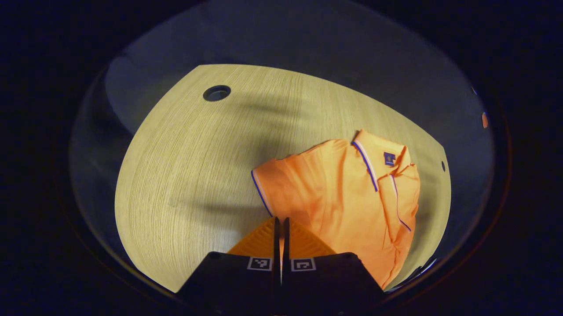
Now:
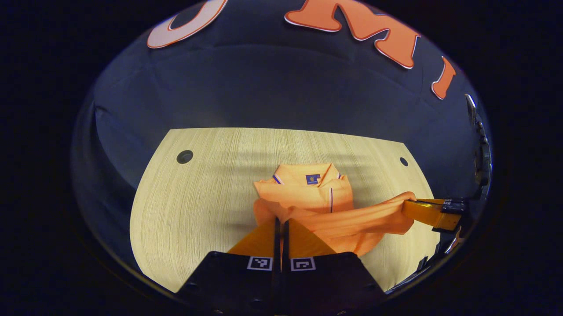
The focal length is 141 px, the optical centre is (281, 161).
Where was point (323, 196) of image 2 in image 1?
[398, 185]
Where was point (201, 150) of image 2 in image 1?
[245, 87]
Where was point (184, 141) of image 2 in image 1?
[217, 76]
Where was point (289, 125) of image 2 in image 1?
[365, 87]
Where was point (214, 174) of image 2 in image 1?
[265, 123]
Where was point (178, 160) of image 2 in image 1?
[206, 97]
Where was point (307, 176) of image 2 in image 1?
[385, 154]
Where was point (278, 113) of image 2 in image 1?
[361, 68]
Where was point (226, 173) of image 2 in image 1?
[285, 124]
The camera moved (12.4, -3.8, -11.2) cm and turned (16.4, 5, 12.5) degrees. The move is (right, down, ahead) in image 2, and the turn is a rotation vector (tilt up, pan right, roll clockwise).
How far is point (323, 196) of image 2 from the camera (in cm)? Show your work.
Same point in image 1: (398, 185)
Lens distortion: too large to triangulate
Depth ≈ 32.6 cm
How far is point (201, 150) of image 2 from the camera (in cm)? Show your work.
Same point in image 1: (245, 87)
Lens distortion: too large to triangulate
Depth ≈ 39.7 cm
